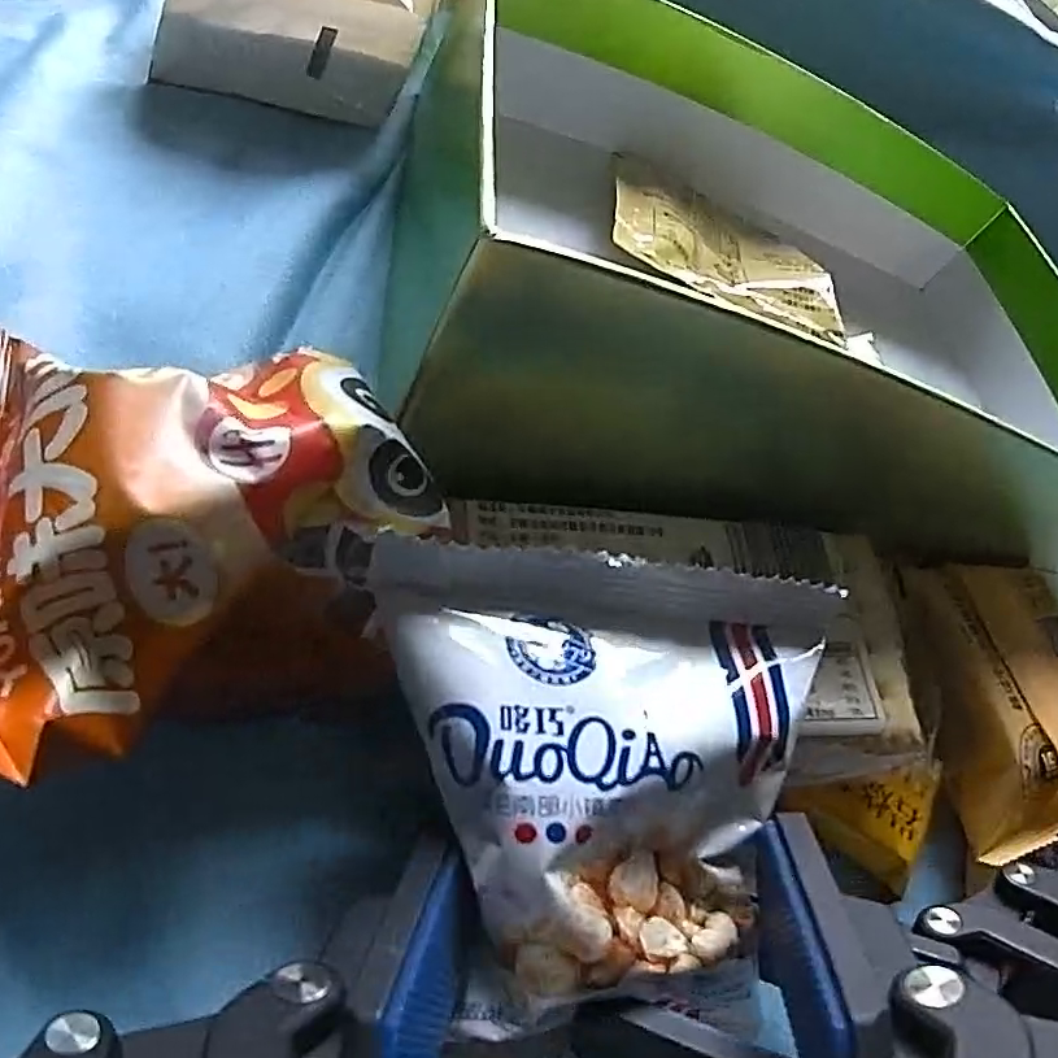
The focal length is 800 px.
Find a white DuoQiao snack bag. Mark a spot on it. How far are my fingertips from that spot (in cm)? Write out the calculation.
Where the fingertips would meet: pixel (629, 841), depth ≈ 13.1 cm
White DuoQiao snack bag: pixel (608, 713), depth ≈ 11.0 cm
Ahead = object depth − fingertip depth = 11.0 − 13.1 = -2.1 cm
Right of the fingertips ≈ -0.3 cm
Down from the fingertips ≈ -2.4 cm
Distance = √(ahead² + right² + down²) = √((-2.1)² + (-0.3)² + (-2.4)²) = 3.2 cm
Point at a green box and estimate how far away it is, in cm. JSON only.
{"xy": [543, 368], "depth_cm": 13.3}
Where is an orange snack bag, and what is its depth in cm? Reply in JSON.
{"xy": [117, 526], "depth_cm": 8.2}
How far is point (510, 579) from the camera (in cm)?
11.3
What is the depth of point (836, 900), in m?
0.10
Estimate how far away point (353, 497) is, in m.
0.11
